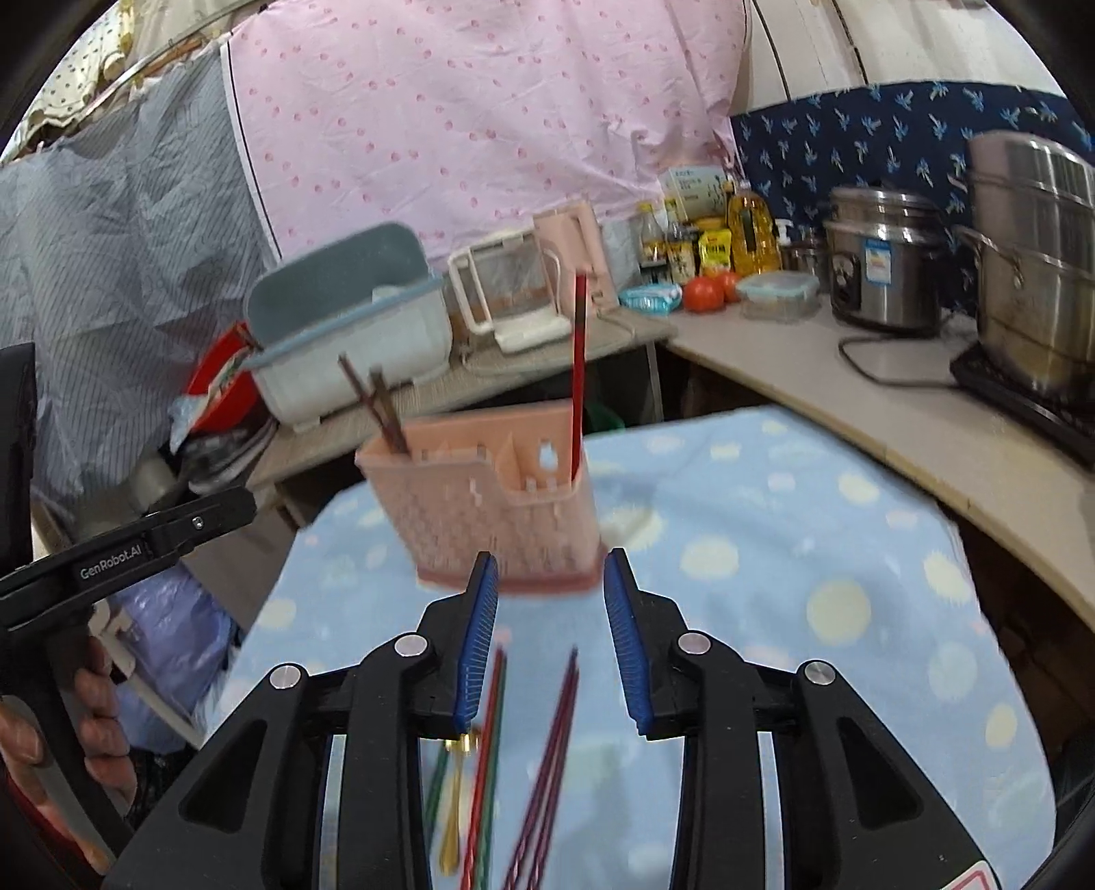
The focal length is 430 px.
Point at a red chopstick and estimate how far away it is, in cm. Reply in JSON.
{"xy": [575, 403], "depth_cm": 29.6}
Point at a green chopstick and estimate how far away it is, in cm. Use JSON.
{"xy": [488, 795], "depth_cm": 20.5}
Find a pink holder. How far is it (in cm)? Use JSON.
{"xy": [484, 480], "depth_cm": 29.7}
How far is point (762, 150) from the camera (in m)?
0.846
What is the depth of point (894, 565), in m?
0.260
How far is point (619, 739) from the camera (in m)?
0.228
